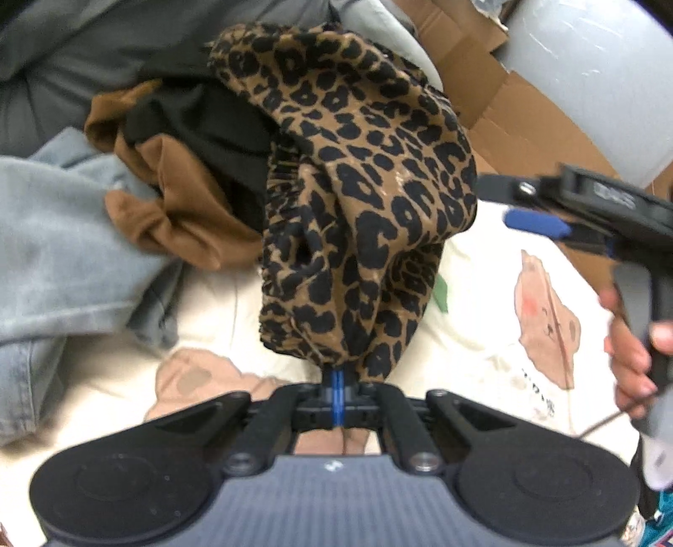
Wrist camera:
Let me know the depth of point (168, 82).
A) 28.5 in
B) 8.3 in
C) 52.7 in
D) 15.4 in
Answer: B) 8.3 in
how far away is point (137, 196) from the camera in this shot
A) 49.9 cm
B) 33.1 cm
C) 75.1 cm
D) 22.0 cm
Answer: D) 22.0 cm
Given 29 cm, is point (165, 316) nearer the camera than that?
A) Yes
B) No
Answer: A) Yes
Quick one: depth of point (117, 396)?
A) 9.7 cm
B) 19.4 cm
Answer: B) 19.4 cm
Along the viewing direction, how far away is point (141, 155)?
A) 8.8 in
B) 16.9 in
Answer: A) 8.8 in
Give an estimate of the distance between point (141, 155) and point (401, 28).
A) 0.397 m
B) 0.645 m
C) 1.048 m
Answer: A) 0.397 m
